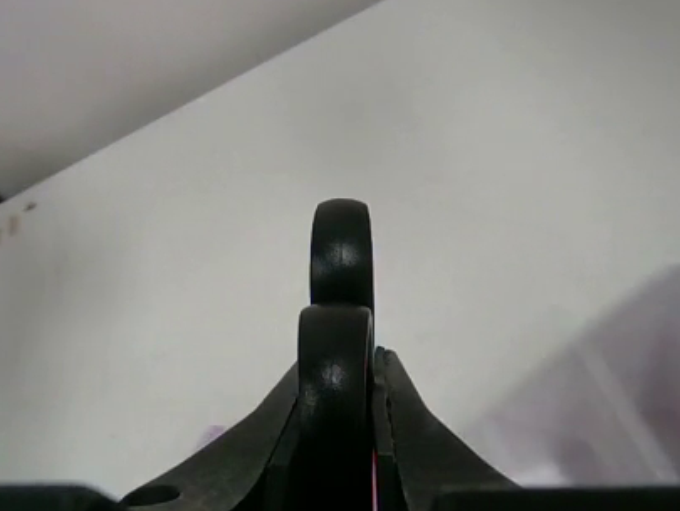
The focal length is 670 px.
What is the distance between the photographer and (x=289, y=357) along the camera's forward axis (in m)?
0.448

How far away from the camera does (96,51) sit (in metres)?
0.651

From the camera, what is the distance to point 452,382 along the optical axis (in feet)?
1.291

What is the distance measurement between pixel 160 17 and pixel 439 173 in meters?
0.331

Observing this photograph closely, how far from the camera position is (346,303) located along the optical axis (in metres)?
0.117

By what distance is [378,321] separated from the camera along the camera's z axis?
43.8cm

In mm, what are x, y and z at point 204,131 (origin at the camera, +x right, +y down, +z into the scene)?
(-127, -115, 635)

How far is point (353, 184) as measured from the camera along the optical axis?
0.522 meters

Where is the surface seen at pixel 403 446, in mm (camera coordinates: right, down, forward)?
(9, 26, 89)

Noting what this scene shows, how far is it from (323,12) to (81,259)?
0.339 meters

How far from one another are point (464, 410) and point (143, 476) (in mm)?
216

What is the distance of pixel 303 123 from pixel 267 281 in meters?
0.165

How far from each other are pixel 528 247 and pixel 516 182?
58 millimetres

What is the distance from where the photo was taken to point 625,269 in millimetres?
394

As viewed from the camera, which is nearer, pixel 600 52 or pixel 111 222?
pixel 600 52

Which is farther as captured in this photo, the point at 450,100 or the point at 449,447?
the point at 450,100

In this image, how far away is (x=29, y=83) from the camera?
0.656 metres

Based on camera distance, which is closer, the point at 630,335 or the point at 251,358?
the point at 630,335

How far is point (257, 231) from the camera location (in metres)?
0.531

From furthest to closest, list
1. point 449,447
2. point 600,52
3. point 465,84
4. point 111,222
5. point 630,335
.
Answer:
point 111,222
point 465,84
point 600,52
point 630,335
point 449,447

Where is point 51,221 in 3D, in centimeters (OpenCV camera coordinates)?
(-27.3, -3.2, 64.3)

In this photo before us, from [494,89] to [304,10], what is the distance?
0.814 feet

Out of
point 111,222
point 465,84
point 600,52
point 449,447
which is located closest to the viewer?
point 449,447
